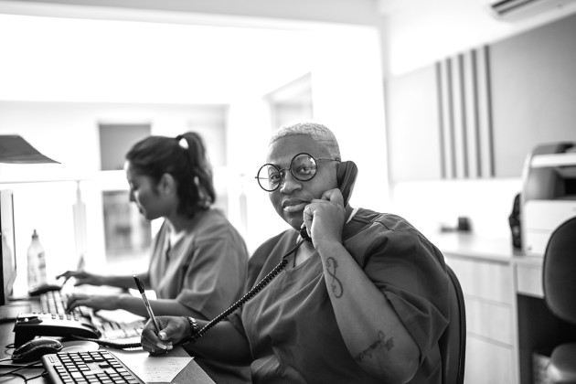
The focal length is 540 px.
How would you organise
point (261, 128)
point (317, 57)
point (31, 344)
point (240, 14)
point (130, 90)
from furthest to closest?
point (130, 90)
point (261, 128)
point (317, 57)
point (240, 14)
point (31, 344)

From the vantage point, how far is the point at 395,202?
15.1ft

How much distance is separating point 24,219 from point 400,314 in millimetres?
2042

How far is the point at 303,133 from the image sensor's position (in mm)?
1377

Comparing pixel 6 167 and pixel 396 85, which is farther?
pixel 396 85

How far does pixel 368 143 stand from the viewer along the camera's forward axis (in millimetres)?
3609

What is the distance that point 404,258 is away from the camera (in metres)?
1.14

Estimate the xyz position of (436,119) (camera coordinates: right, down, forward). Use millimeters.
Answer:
(1057, -517, 3826)

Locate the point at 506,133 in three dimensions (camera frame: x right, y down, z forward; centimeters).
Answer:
(133, -35, 325)

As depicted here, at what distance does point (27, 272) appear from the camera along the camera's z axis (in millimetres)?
2408

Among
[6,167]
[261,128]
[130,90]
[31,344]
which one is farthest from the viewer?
[130,90]

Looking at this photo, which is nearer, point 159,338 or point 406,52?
point 159,338

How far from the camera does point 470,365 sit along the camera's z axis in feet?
9.52

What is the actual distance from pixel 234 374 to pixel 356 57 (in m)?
2.58

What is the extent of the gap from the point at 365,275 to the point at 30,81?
236 inches

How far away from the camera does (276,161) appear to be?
4.56ft

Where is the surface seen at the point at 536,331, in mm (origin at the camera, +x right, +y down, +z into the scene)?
(1194, 671, 2586)

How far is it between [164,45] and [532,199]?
364 centimetres

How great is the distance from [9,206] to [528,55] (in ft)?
9.03

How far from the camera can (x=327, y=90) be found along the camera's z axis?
12.6 ft

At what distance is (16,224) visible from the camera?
7.55ft

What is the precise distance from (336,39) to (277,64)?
5.19ft
